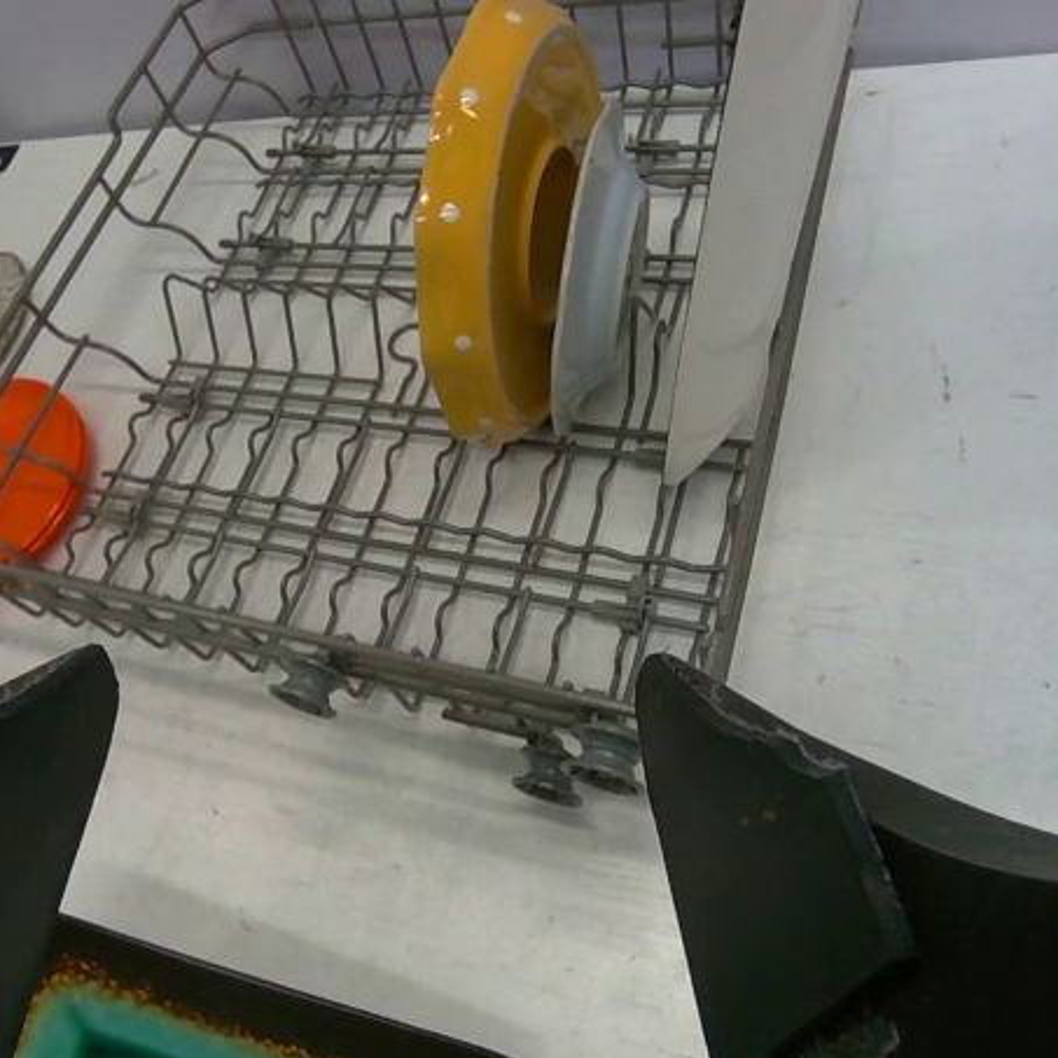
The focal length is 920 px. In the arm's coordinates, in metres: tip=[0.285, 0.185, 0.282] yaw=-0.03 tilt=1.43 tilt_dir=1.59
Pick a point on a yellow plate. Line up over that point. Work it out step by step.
Yellow plate: pixel (517, 103)
Going straight down, the gripper lands at: (604, 938)
Error right in the picture ≈ 0.021 m (as if seen from straight overhead; perspective puts the point's pixel left of the landing spot)
Error up in the picture ≈ 0.263 m
Picture right, in the arm's axes = (cos(yaw), sin(yaw)) = (cos(-0.03), sin(-0.03)) = (1.000, -0.030)
Picture up, in the arm's axes = (-sin(yaw), cos(yaw)) = (0.030, 1.000)
Move = error right · picture right + error up · picture up = 0.021 · (1.000, -0.030) + 0.263 · (0.030, 1.000) = (0.029, 0.262) m
New position = tip + move = (0.285, 0.185) + (0.029, 0.262) = (0.314, 0.447) m
Distance to move = √(0.029² + 0.262²) = 0.264 m
Lined up already (within 0.02 m)? 0.264 ≥ 0.02, so no
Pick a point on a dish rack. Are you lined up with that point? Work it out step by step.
Dish rack: pixel (288, 519)
Going straight down, the gripper lands at: (604, 938)
Error right in the picture ≈ -0.149 m
Error up in the picture ≈ 0.221 m
Picture right, in the arm's axes = (cos(yaw), sin(yaw)) = (cos(-0.03), sin(-0.03)) = (1.000, -0.030)
Picture up, in the arm's axes = (-sin(yaw), cos(yaw)) = (0.030, 1.000)
Move = error right · picture right + error up · picture up = -0.149 · (1.000, -0.030) + 0.221 · (0.030, 1.000) = (-0.142, 0.225) m
New position = tip + move = (0.285, 0.185) + (-0.142, 0.225) = (0.143, 0.410) m
Distance to move = √((-0.142)² + 0.225²) = 0.266 m
Lined up (within 0.02 m)? 0.266 ≥ 0.02, so no
